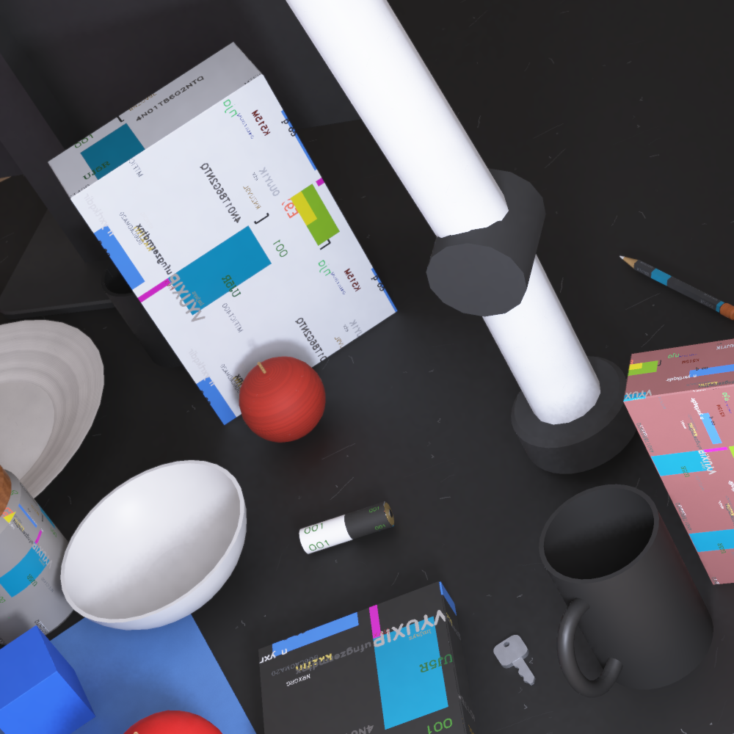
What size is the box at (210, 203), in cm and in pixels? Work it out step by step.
Physical size: about 24.8 cm
Edges: (143, 100), (316, 363)
Apparent size = sqrt((316 - 143)^2 + (363 - 100)^2) = 315 px
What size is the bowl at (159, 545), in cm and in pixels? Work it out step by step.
Physical size: about 14.3 cm
Edges: (79, 613), (236, 482)
Apparent size = sqrt((236 - 79)^2 + (613 - 482)^2) = 204 px
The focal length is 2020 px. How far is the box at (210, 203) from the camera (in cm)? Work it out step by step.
Depth = focal length * physical size / apparent size = 2020 * 24.8 / 315 = 159.0 cm
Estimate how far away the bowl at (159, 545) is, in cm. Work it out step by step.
Depth = focal length * physical size / apparent size = 2020 * 14.3 / 204 = 141.6 cm
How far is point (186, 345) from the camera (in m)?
1.508
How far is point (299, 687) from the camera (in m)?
1.298
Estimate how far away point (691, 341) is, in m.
1.408
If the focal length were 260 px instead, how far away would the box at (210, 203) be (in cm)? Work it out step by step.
Depth = focal length * physical size / apparent size = 260 * 24.8 / 315 = 20.5 cm
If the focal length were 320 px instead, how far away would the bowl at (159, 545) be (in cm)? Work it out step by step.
Depth = focal length * physical size / apparent size = 320 * 14.3 / 204 = 22.4 cm
